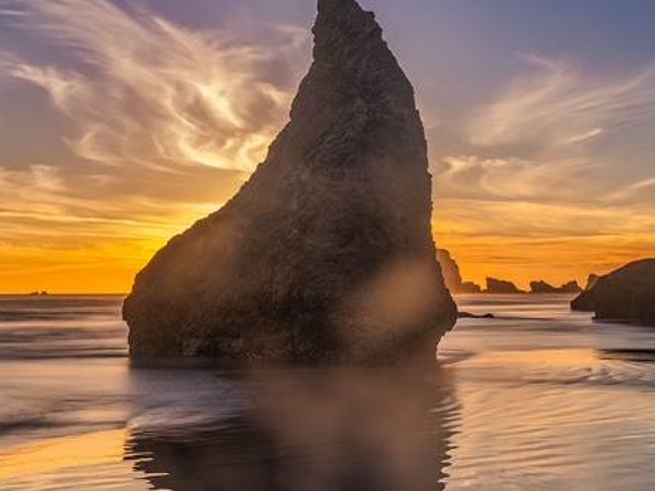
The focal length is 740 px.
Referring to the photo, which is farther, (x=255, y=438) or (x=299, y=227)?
(x=299, y=227)

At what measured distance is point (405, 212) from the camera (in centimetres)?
2899

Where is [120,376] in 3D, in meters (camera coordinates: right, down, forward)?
(-6.40, 4.05, 22.85)

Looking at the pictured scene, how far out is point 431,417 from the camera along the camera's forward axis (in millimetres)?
14271

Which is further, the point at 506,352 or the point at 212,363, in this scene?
the point at 506,352

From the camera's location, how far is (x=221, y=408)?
1594cm

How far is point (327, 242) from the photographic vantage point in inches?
1063

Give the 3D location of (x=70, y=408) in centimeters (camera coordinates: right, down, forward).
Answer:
(-562, 356, 1622)

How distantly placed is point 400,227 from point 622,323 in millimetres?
44218

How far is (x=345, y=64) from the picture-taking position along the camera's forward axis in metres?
31.3

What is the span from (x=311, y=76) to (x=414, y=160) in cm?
653

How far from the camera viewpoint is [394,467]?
9.73 meters

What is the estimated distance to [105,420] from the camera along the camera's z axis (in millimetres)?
14407

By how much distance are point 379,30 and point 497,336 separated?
22.0 metres

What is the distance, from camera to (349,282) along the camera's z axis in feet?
86.9

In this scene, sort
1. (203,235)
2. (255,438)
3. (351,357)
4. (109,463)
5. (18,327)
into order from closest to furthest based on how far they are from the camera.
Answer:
(109,463)
(255,438)
(351,357)
(203,235)
(18,327)

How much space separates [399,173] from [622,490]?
21.7 m

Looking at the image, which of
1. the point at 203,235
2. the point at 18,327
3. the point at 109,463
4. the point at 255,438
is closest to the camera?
the point at 109,463

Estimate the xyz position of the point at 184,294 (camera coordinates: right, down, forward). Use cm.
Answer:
(-591, 203, 3052)

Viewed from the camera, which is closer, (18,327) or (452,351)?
(452,351)

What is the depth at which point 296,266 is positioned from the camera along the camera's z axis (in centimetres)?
2706

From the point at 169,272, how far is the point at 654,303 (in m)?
57.8

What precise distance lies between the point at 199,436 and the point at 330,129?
1950cm
